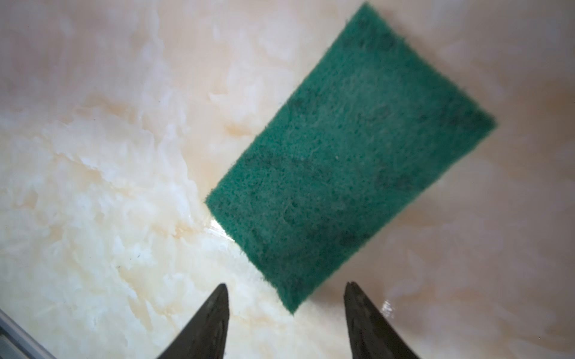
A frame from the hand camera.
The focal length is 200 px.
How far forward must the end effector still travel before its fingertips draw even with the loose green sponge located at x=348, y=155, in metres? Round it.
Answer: 0.03
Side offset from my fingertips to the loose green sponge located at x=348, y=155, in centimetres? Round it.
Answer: 3 to the right
